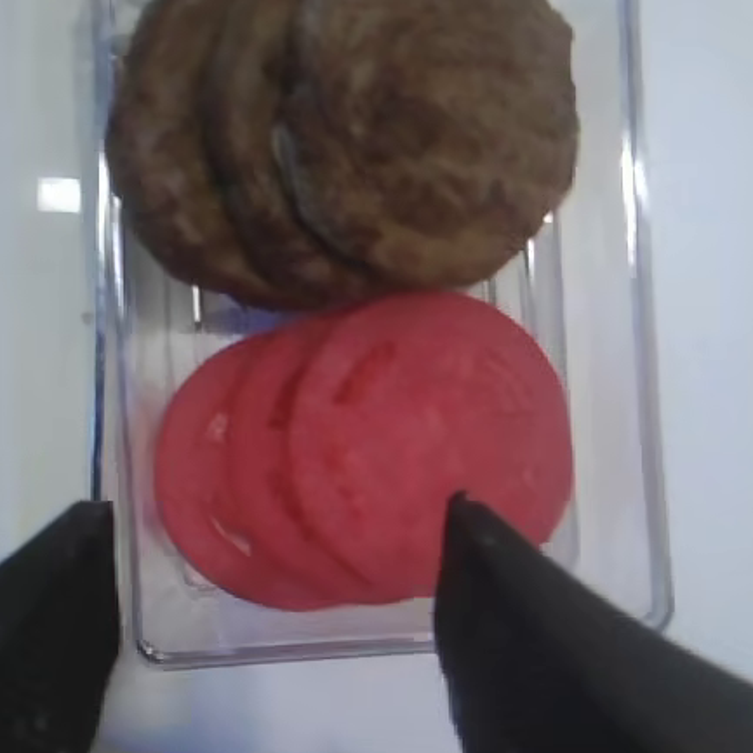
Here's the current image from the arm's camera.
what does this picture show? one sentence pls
A gripper's two black fingers are over a clear plastic tray holding overlapping brown patties and red tomato slices on a white surface.
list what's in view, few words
brown patties, tomato slices, clear tray, black gripper fingers
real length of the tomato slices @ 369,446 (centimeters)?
11.8 cm
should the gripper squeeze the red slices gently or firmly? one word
Gently
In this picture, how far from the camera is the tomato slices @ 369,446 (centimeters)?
23.2 cm
